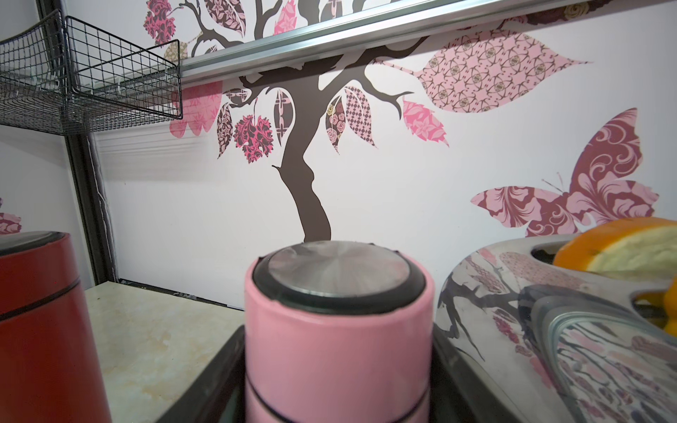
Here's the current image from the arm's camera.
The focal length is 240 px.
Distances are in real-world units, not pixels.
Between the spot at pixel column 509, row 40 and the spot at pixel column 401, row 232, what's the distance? 27.4 centimetres.
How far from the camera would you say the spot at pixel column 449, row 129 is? 33.9 centimetres.
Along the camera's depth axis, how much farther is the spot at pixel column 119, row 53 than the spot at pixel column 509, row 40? 20.0 centimetres.
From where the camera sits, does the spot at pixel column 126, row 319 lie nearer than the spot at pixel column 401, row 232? No.
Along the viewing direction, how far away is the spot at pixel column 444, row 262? 35.2 centimetres.
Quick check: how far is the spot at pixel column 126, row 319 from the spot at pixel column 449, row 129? 69.2 centimetres.
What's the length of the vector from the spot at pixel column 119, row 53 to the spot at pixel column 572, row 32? 77.8 centimetres.
